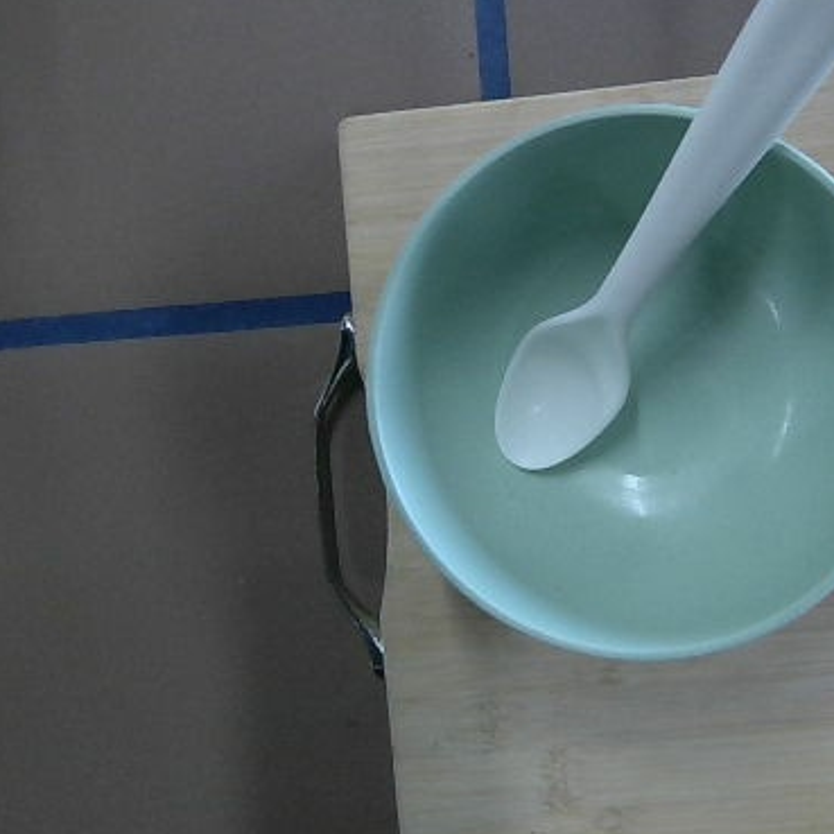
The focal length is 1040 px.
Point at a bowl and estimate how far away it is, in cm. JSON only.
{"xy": [744, 478], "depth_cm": 29.2}
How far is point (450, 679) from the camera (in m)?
0.33
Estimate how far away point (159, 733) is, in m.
0.35
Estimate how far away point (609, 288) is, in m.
0.27
